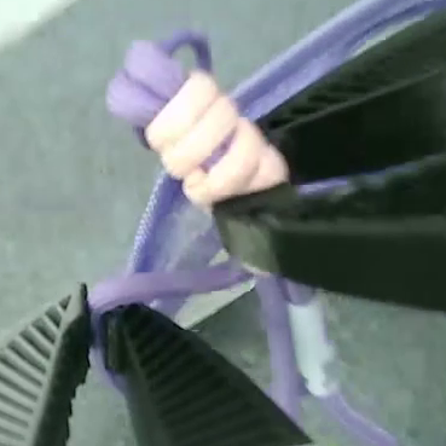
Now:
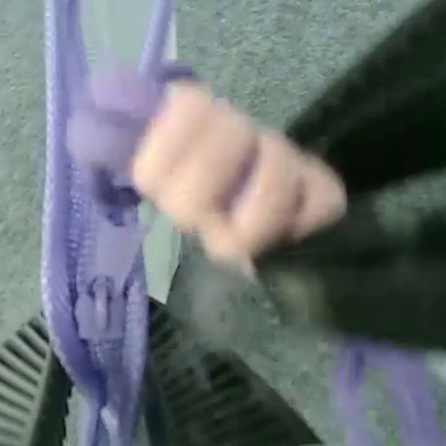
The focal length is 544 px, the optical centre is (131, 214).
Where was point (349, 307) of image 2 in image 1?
on the gripper
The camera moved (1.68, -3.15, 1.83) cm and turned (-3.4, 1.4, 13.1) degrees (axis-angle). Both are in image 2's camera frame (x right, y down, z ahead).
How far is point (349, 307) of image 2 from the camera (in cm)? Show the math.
Match in image 1: it moves with the camera, so can't triangulate
Depth by eye ≈ 6.4 cm
